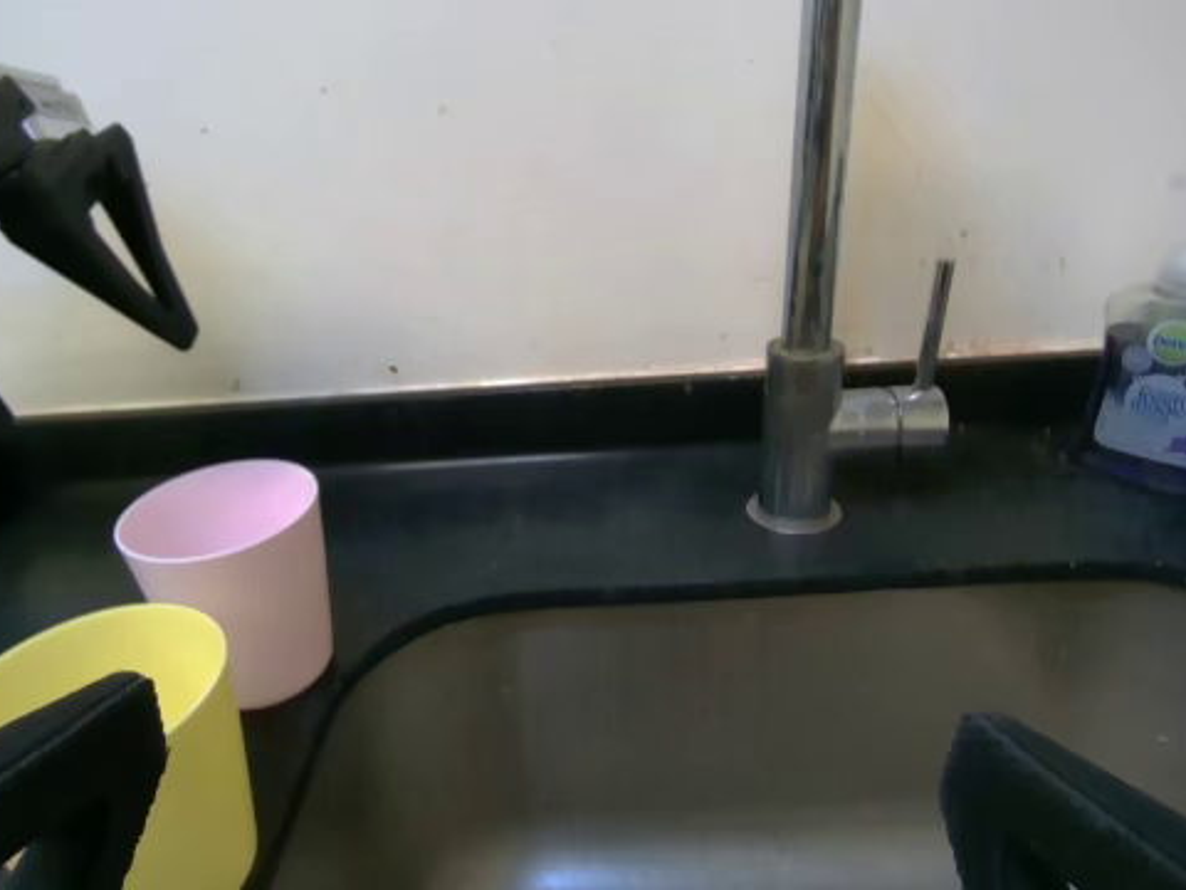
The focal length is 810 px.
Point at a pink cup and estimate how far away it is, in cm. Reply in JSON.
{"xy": [223, 572], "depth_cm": 28.7}
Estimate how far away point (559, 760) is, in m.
0.338
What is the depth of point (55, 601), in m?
0.418
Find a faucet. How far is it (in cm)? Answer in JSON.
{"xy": [828, 421], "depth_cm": 39.3}
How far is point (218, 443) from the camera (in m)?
0.508
